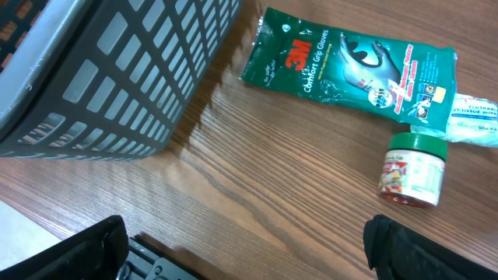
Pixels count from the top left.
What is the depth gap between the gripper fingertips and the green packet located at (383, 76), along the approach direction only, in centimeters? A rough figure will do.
About 30 cm.
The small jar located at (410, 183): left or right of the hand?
Right.
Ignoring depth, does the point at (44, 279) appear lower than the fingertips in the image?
Yes.
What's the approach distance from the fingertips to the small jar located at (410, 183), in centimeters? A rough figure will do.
About 18 cm.
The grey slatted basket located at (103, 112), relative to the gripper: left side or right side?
Left.
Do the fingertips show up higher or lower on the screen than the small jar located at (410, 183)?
Lower.
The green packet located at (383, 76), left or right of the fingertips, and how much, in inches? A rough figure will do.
8 in right.
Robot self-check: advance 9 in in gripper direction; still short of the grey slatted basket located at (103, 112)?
No.
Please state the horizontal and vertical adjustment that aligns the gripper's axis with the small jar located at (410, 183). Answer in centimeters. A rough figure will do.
20 cm right; 11 cm down.
